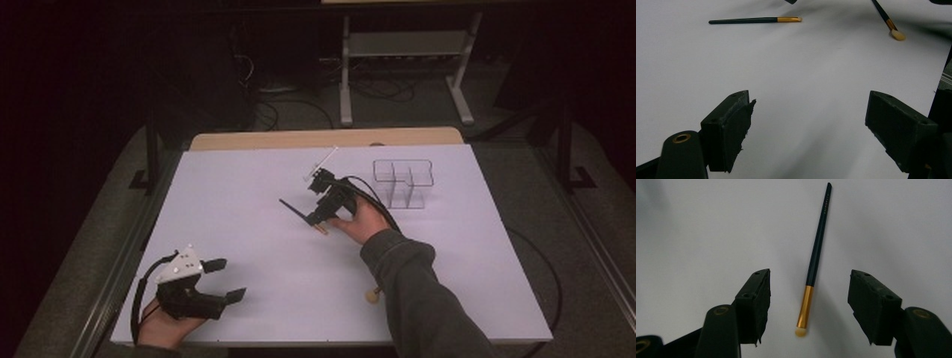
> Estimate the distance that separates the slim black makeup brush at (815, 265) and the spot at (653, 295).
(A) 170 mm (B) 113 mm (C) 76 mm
A
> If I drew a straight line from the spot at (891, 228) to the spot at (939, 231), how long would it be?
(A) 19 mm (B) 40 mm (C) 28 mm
B
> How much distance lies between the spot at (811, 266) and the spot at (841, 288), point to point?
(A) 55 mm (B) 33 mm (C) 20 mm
B
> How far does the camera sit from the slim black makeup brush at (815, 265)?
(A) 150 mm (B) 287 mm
A
